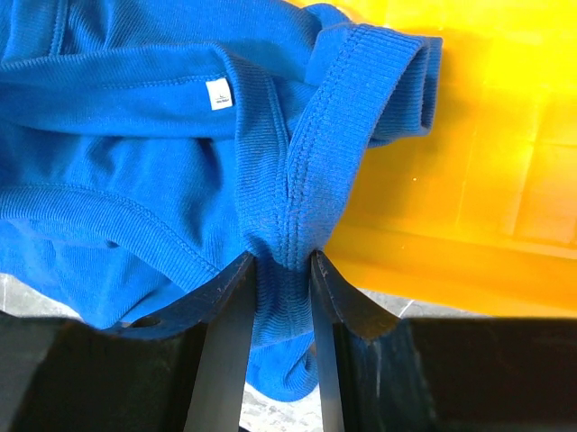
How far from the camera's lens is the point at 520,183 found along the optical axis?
0.183 meters

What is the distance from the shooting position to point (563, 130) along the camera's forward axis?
17.3 centimetres

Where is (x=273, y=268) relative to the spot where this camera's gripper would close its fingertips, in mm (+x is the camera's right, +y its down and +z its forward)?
(-3, 3, -10)

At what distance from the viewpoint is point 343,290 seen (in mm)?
98

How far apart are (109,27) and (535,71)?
8.95 inches

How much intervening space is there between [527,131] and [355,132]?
0.102 m

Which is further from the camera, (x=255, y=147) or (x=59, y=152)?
(x=59, y=152)

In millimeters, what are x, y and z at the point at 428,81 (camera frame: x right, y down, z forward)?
(61, -61, 161)

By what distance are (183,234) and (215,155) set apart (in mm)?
49

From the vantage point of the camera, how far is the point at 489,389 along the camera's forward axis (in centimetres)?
3.0

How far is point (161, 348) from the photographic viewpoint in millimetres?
46

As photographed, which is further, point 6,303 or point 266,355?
point 6,303

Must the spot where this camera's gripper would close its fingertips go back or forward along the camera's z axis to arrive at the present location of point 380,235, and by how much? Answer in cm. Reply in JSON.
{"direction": "forward", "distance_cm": 5.5}

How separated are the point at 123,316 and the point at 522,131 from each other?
0.274 m

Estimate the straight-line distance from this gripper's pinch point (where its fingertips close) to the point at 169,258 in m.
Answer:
0.058

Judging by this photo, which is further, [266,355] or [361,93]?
[266,355]

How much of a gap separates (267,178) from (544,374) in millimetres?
124

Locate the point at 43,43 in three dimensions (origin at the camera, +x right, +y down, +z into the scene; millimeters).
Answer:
(-136, -92, 189)

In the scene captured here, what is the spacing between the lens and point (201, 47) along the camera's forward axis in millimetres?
173

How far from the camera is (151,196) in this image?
0.177m

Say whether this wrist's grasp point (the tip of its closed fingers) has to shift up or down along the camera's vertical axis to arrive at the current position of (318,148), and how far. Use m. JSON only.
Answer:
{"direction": "up", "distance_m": 0.044}

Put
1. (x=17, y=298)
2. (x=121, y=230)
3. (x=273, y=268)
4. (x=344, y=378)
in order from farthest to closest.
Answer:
(x=17, y=298) → (x=121, y=230) → (x=273, y=268) → (x=344, y=378)

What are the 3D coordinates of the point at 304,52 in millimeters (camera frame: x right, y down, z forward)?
(4, -83, 180)

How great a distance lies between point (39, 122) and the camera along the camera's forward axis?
18.9 centimetres

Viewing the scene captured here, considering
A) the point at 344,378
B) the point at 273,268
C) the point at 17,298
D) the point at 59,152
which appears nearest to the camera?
the point at 344,378

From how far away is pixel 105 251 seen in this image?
0.246m
